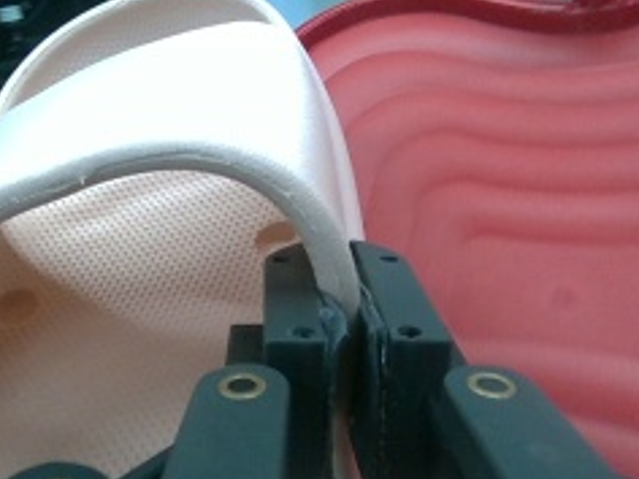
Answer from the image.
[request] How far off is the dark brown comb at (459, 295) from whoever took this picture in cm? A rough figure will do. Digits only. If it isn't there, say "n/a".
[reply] n/a
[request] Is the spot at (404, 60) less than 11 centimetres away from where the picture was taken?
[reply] no
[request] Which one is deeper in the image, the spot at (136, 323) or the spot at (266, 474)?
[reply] spot at (136, 323)
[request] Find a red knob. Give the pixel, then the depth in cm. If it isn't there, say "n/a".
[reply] n/a
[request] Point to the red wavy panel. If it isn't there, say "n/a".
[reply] (632, 204)
